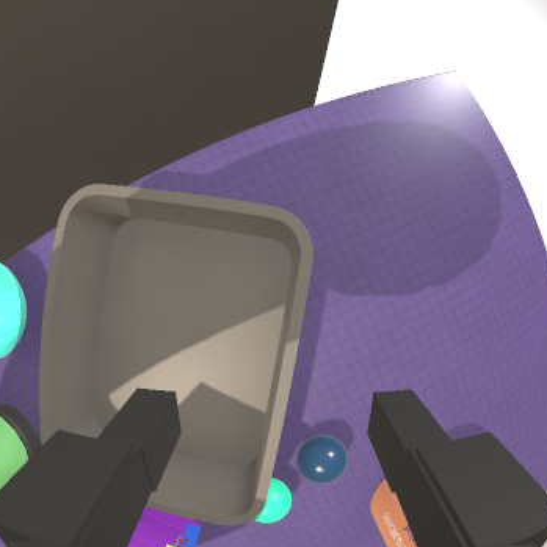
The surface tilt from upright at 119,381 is 90 deg.
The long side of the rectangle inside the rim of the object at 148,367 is 186mm.
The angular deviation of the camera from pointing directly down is 3 deg.
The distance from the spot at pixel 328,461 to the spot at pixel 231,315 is 129mm.
